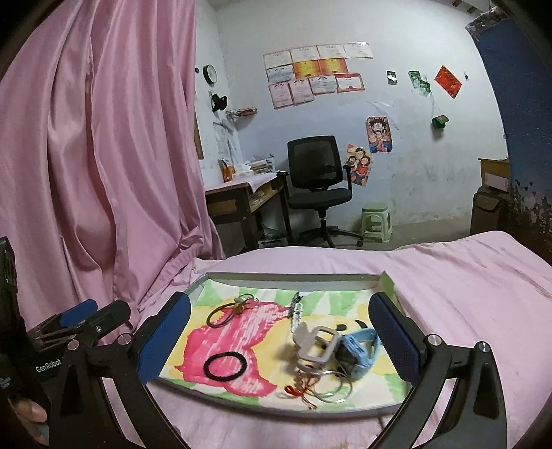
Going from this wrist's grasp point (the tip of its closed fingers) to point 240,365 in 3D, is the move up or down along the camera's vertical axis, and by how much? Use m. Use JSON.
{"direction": "down", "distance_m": 0.132}

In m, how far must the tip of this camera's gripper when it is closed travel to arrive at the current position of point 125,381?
0.102

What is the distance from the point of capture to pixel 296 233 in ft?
7.203

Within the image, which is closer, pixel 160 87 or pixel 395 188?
pixel 160 87

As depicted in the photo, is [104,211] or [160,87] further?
[160,87]

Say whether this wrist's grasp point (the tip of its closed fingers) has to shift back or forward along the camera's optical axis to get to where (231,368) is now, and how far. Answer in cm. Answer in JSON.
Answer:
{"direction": "forward", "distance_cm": 9.4}

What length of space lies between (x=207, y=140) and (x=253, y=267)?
4.159 feet

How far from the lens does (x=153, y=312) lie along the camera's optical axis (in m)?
0.546

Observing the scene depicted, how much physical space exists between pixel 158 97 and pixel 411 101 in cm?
221.2

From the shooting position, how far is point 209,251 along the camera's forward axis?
1.000 metres

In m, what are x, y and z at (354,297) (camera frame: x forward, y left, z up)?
(0.336, -0.132, -0.112)

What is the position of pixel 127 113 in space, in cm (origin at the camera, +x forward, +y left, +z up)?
(56.9, 57.9, 46.0)

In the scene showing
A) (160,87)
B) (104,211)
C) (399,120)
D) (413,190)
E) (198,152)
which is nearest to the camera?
(104,211)

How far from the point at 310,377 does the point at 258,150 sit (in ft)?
6.777

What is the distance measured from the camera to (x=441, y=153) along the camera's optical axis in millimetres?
1629

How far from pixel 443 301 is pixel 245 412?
0.339 m

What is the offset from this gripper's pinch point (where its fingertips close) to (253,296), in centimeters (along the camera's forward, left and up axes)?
(24.0, 4.4, -7.9)

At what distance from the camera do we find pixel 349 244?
1782mm

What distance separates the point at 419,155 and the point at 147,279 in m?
2.394

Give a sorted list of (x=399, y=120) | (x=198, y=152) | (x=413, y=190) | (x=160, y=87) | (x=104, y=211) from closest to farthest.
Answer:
(x=104, y=211)
(x=160, y=87)
(x=198, y=152)
(x=399, y=120)
(x=413, y=190)

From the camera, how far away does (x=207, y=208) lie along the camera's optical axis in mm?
1025

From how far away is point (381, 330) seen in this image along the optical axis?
86 mm

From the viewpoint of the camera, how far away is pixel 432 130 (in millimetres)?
1578

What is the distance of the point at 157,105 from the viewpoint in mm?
661

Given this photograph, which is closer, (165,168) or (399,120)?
(165,168)

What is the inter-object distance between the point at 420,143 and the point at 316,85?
1.204 metres

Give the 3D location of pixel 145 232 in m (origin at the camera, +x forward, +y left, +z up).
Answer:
(0.685, 0.493, 0.002)
